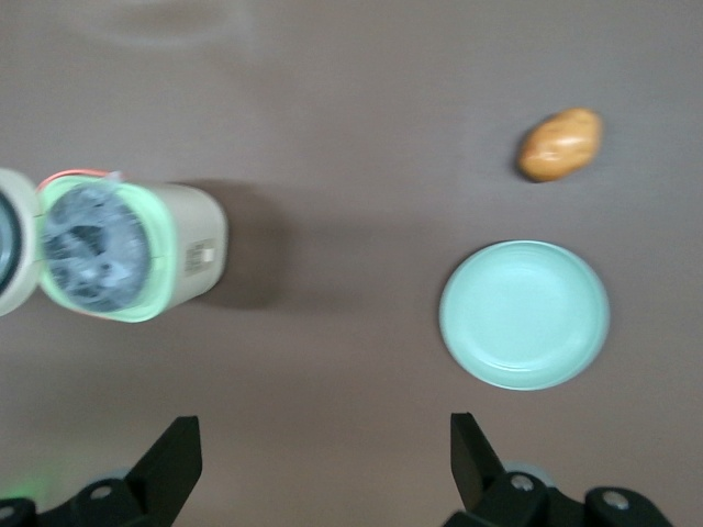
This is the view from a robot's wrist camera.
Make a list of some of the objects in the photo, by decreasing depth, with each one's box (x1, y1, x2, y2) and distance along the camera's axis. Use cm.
- turquoise plate: [439, 240, 610, 390], 55.2 cm
- brown potato: [518, 108, 602, 182], 47.3 cm
- white trash can: [0, 169, 227, 323], 45.6 cm

